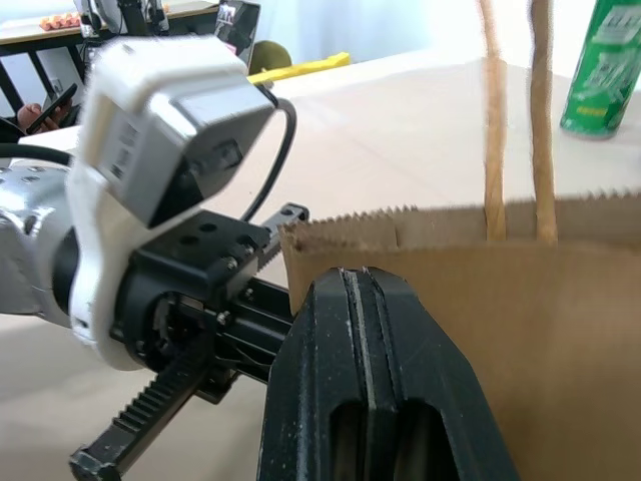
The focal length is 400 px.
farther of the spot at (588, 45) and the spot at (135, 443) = spot at (588, 45)
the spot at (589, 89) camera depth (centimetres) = 42.6
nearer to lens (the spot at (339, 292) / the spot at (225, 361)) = spot at (339, 292)
